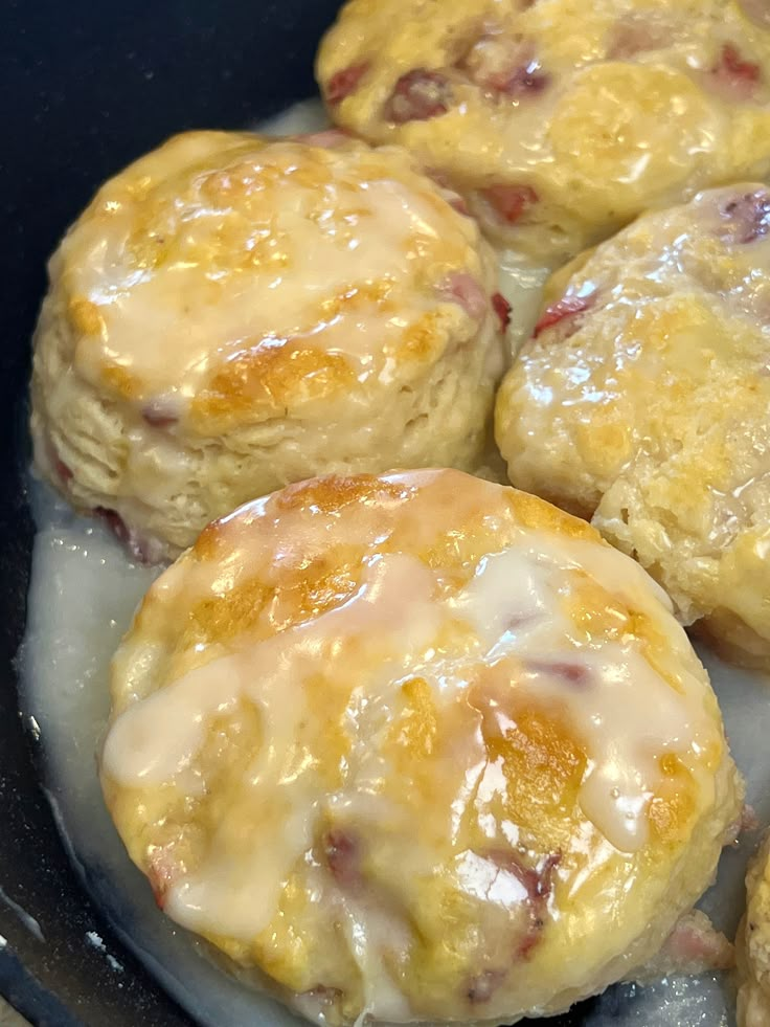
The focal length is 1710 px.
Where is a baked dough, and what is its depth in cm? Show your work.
Pixel: (415, 753)
Opposite edges: (112, 674), (729, 836)
Apparent span = sqrt((729 - 112)^2 + (836 - 674)^2) = 638 px
True span ≈ 7.4 cm
Depth = focal length * true span / apparent span = 1710 * 7.4 / 638 = 19.8 cm
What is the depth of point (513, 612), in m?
0.204
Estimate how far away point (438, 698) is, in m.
0.197
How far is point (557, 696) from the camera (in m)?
0.198
